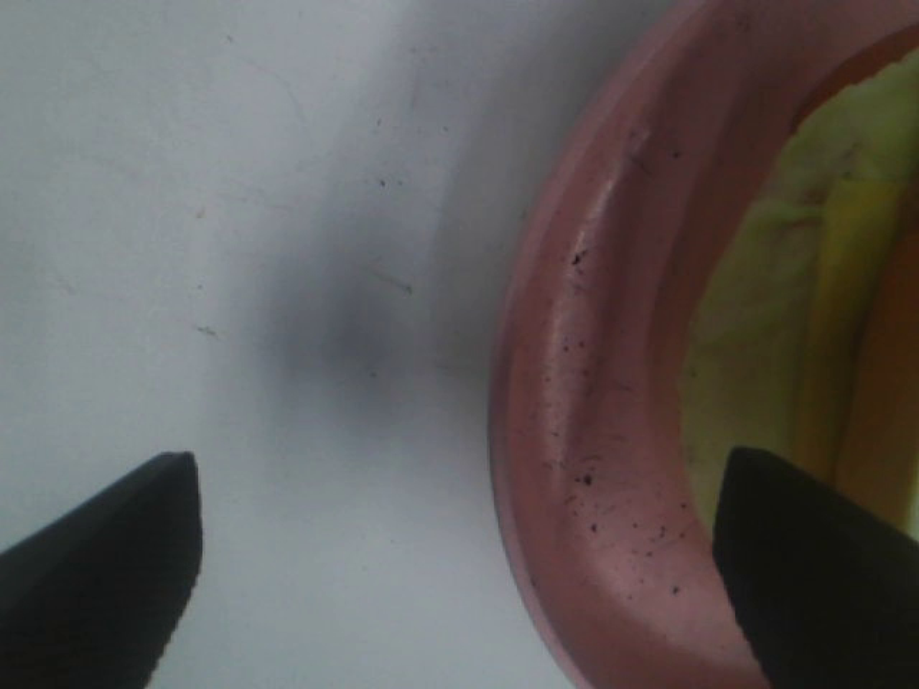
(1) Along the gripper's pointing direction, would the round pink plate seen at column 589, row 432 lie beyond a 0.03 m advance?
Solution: Yep.
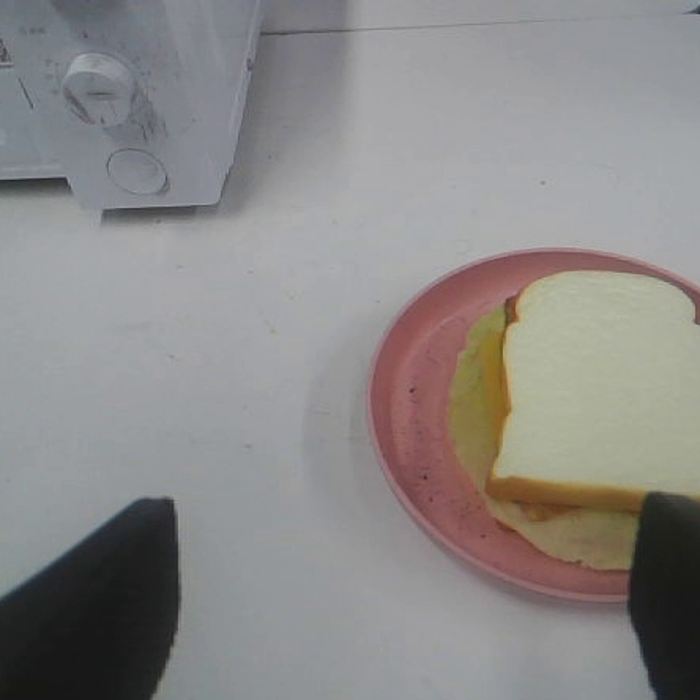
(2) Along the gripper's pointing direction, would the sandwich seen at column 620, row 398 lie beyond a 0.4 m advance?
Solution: Nope.
